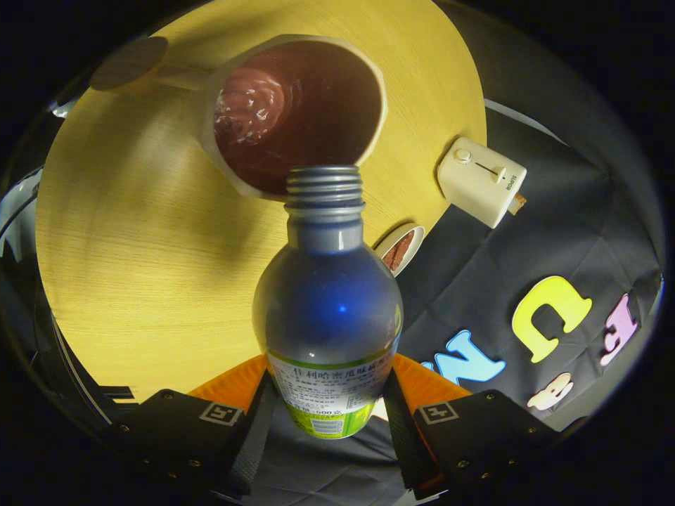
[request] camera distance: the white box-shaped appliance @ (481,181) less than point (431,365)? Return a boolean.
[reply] True
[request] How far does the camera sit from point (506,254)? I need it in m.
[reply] About 0.627 meters
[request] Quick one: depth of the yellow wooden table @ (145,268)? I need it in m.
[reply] About 0.193 meters
